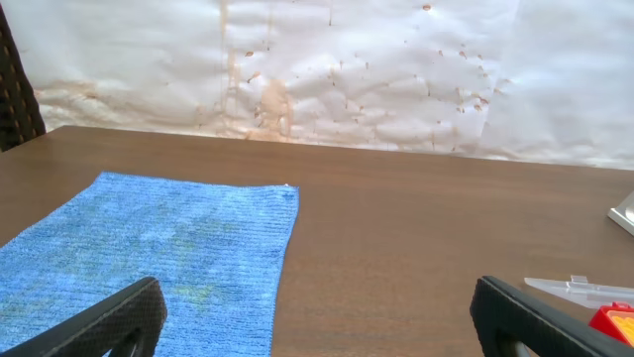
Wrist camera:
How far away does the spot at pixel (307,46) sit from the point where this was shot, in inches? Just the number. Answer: 21.8
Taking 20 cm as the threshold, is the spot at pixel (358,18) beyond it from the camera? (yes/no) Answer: yes
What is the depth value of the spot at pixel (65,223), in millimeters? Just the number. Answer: 376
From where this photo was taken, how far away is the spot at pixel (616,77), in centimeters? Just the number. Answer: 55.0
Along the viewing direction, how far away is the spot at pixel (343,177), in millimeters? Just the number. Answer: 522
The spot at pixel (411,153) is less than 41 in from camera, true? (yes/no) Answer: yes
